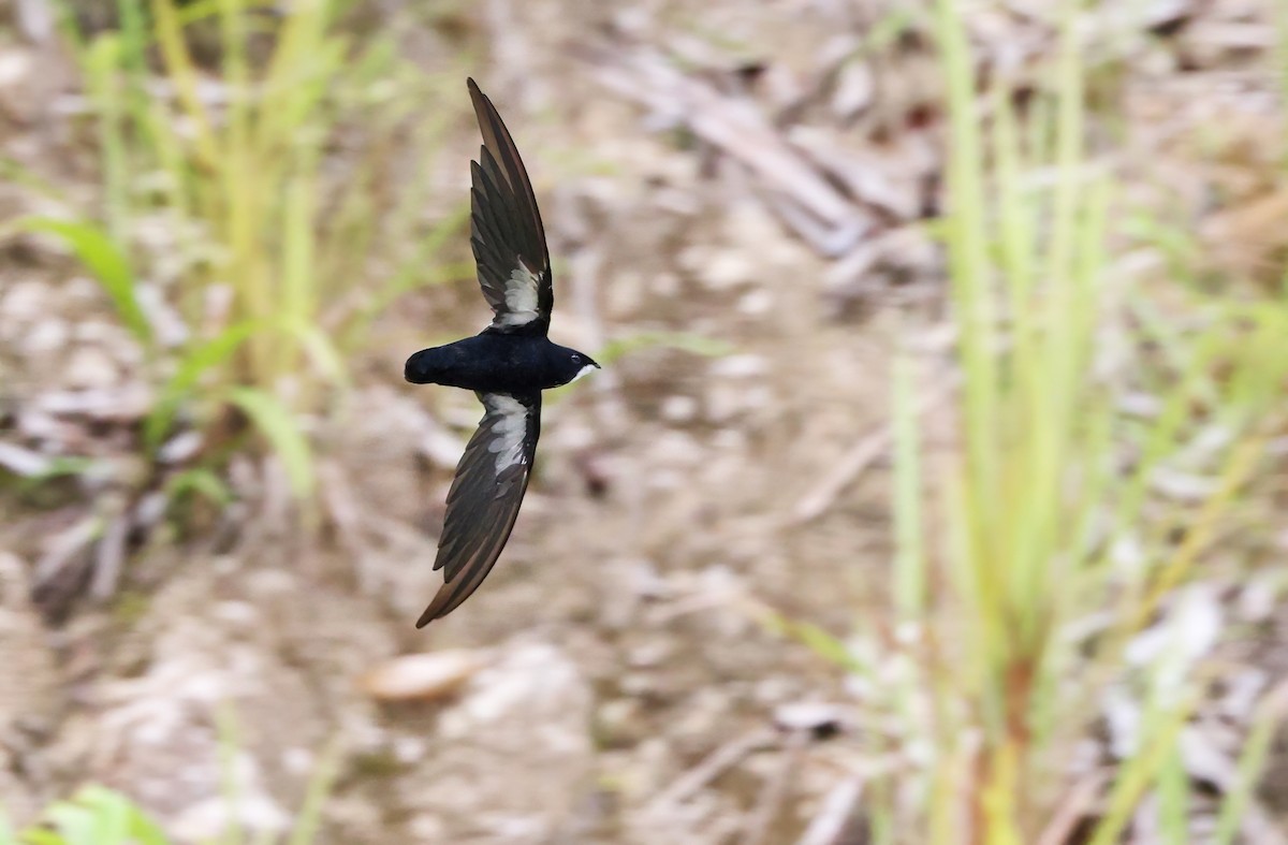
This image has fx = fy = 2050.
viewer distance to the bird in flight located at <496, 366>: 125.5 cm.
